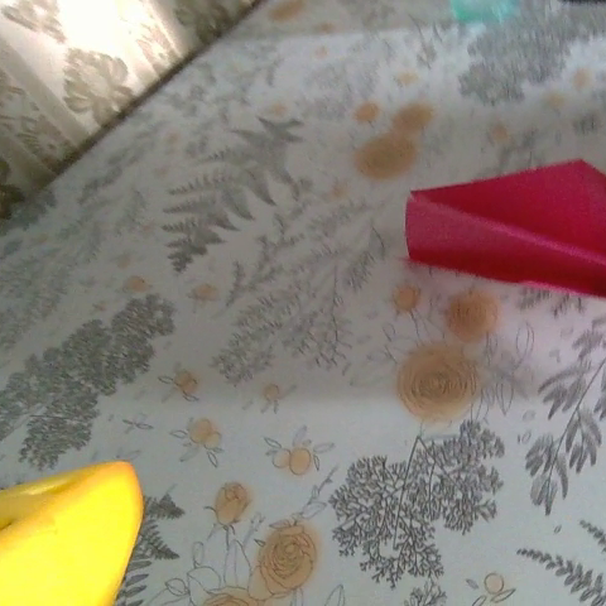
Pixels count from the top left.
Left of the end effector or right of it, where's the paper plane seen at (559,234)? Right.
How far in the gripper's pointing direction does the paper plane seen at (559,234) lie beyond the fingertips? 0.137 m.
